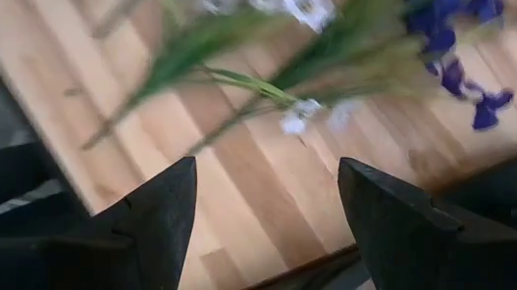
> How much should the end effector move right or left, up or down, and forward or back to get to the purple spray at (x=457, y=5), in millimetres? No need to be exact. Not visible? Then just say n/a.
128 right, 50 up and 119 forward
